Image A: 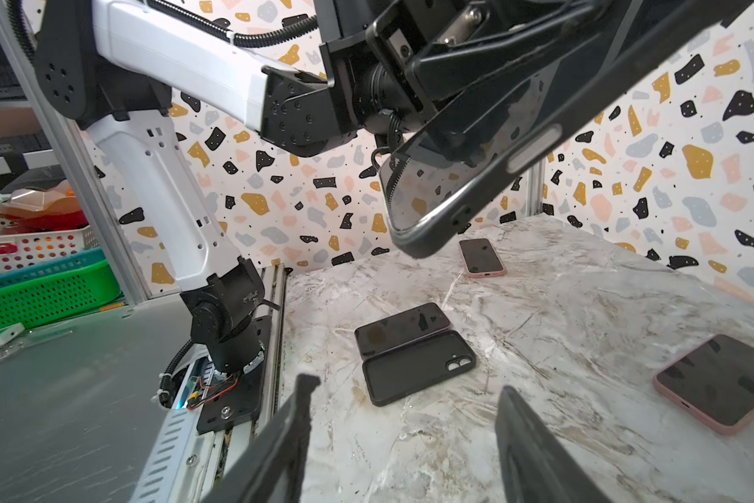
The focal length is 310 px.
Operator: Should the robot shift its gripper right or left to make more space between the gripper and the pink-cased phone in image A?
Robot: left
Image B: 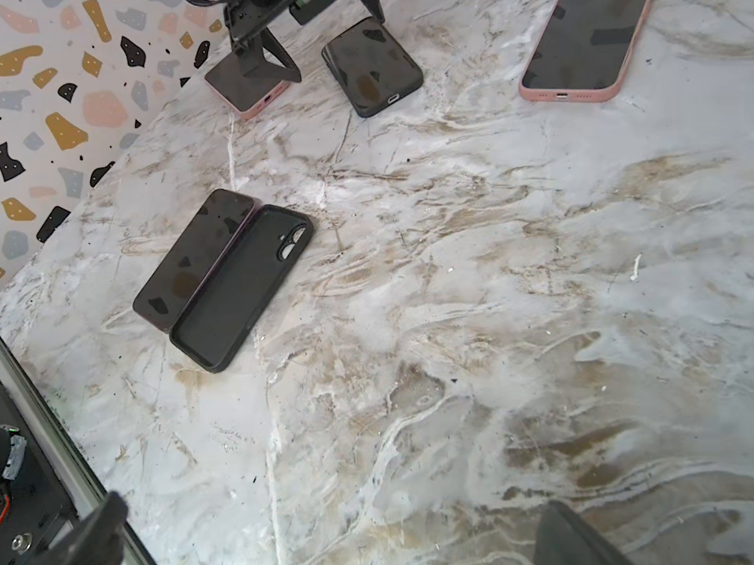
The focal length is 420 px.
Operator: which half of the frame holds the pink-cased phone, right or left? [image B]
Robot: right
